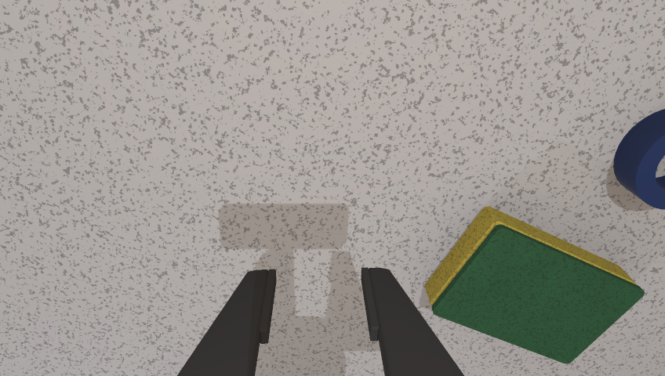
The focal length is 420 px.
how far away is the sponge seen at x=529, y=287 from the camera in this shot 9.5 inches
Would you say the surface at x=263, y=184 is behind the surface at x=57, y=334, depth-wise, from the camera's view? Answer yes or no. No
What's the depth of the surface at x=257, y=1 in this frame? 7.6 inches
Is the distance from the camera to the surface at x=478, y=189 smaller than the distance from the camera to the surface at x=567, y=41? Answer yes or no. No
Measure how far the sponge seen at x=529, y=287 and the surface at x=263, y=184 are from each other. 6.5 inches
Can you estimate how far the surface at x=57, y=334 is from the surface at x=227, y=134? 7.9 inches
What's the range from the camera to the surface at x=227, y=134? 8.7 inches
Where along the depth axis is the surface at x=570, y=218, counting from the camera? 9.8 inches
